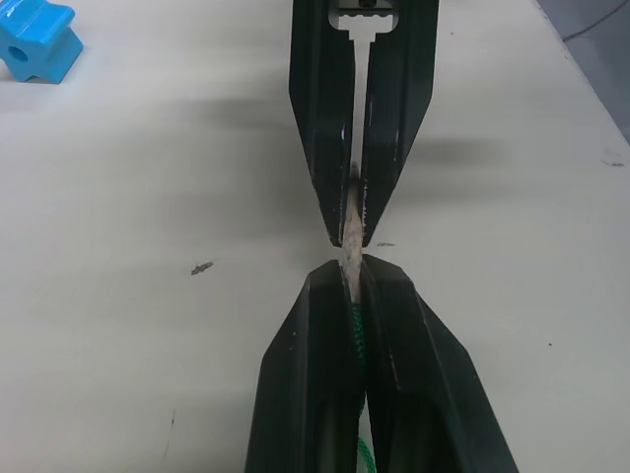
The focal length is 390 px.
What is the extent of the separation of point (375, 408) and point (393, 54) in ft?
0.27

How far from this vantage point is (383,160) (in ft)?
0.32

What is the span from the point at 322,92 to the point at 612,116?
168mm

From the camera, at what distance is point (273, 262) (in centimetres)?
13.0

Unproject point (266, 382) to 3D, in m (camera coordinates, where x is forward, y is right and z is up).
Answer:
(0.064, -0.008, -0.024)

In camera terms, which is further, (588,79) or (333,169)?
(588,79)

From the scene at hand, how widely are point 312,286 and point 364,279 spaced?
0.01 meters

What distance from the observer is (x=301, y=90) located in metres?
0.10

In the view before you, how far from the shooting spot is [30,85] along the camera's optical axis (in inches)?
7.50

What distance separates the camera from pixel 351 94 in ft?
0.32

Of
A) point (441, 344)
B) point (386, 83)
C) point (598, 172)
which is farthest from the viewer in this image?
point (598, 172)

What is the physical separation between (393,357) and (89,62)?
21.7cm

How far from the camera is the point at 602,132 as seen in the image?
16.3 centimetres

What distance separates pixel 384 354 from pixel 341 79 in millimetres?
68

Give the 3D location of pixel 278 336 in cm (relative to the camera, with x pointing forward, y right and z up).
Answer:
(7.3, -0.7, -1.9)

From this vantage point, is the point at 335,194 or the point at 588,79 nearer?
the point at 335,194

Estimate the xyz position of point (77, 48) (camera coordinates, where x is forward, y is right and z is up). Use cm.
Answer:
(20.0, -12.4, 9.8)

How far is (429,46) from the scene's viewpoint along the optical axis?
0.10 m

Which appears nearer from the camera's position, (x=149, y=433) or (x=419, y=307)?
(x=419, y=307)

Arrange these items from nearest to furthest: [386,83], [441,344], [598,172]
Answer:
[441,344] → [386,83] → [598,172]

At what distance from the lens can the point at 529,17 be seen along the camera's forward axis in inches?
8.18

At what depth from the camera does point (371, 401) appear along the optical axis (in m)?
0.07
